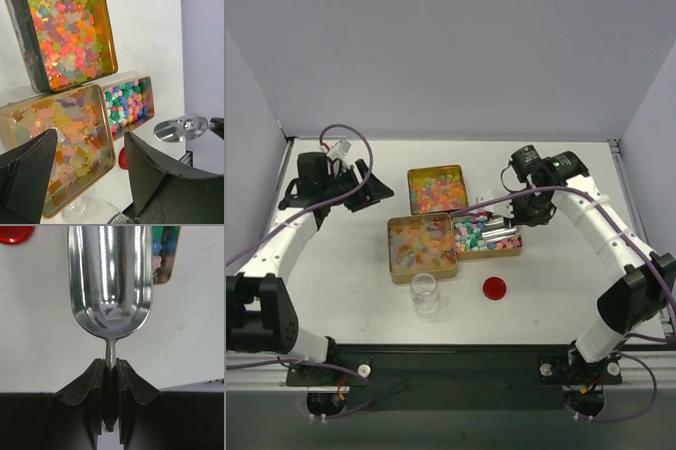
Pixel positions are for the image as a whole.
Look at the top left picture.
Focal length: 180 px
Hey, which is nearer the camera, the surface at column 103, row 81 or the surface at column 213, row 8? Tell me briefly.
The surface at column 103, row 81 is the nearer one.

How far into the scene is the surface at column 165, row 99, counting from the camera? Tell me briefly.
About 26.7 inches from the camera.

Out of the surface at column 222, row 94 and the empty metal scoop near column 180, row 129, which is closer in? Tell me briefly.
The empty metal scoop near column 180, row 129 is nearer the lens.

Give the depth of the surface at column 72, row 105 relative to the camera. Tell me briefly.
It's about 13.5 inches away.

What's the depth to the surface at column 99, row 156? Tell me briefly.
Somewhere near 16.1 inches.

